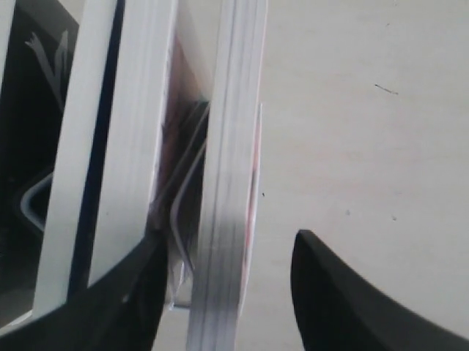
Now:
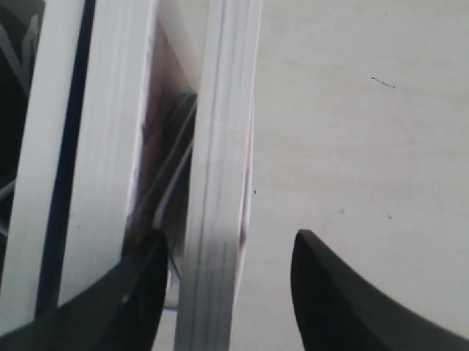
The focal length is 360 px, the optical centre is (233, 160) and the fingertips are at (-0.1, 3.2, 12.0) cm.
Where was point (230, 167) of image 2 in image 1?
[239, 161]
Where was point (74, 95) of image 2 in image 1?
[104, 98]
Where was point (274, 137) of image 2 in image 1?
[281, 142]
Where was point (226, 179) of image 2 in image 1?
[235, 171]
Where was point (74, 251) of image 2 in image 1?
[103, 235]
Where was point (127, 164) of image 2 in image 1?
[149, 158]
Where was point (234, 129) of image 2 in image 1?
[242, 127]
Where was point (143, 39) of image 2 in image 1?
[164, 48]
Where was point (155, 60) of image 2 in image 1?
[173, 69]
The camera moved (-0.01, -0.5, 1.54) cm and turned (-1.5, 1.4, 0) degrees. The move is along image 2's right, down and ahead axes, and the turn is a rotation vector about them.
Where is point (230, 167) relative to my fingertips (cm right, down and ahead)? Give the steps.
Same point in image 1: (239, 161)
Lens distortion: small
Corrected for the turn = (239, 161) rotated by (1.5, -1.4, 0) degrees = (230, 152)
Parallax in y = 152 - 167 = -15 px
Pixels from centre = 152 - 160 = -8 px
Depth = (focal length * move down - pixels from centre * move ahead) / parallax = (360 * (-0.5) - (-8) * 1.54) / (-15) = (-180 - (-12.32)) / (-15) = -167.68 / (-15) = 11.2 cm
Right of the camera = (x - centre x) * depth / focal length = (230 - 233) * 11.2 / 360 = -0.1 cm
Down from the camera = (y - centre y) * depth / focal length = (167 - 160) * 11.2 / 360 = 0.2 cm
Offset = (right, down, depth) - fingertips = (-0.1, 0.2, 11.2) - (-0.1, 3.2, 12.0) = (0.0, -3.0, -0.8) cm
Between the fingers? no
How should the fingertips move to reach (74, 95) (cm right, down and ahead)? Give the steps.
Same point in image 1: (104, 98)
Lens distortion: small
Corrected for the turn = (104, 98) rotated by (1.5, -1.4, 0) degrees = (93, 88)
Parallax in x = 93 - 74 = 19 px
Pixels from centre = 93 - 233 = -140 px
Depth = (focal length * move right - pixels from centre * move ahead) / parallax = (360 * (-0.01) - (-140) * 1.54) / 19 = (-3.6 - (-215.6)) / 19 = 212 / 19 = 11.2 cm
Right of the camera = (x - centre x) * depth / focal length = (74 - 233) * 11.2 / 360 = -4.9 cm
Down from the camera = (y - centre y) * depth / focal length = (95 - 160) * 11.2 / 360 = -2.0 cm
Offset = (right, down, depth) - fingertips = (-4.9, -2.0, 11.2) - (-0.1, 3.2, 12.0) = (-4.8, -5.2, -0.8) cm
Between the fingers? no
